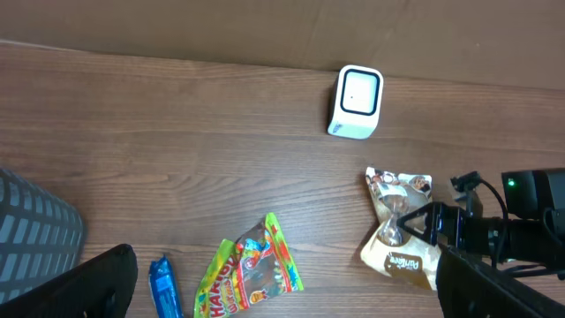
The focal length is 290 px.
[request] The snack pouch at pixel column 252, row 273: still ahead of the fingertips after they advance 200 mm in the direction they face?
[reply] yes
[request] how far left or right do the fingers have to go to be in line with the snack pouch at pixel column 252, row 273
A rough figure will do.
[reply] left by 51 mm
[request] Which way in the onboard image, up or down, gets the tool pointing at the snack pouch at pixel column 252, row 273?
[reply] down
